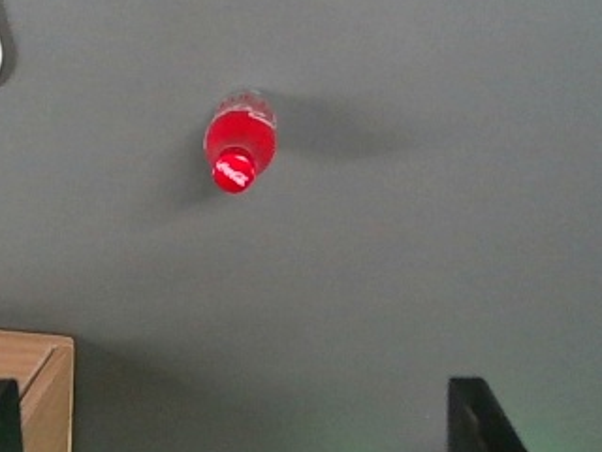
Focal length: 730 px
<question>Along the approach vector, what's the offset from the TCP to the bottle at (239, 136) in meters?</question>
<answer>0.348</answer>
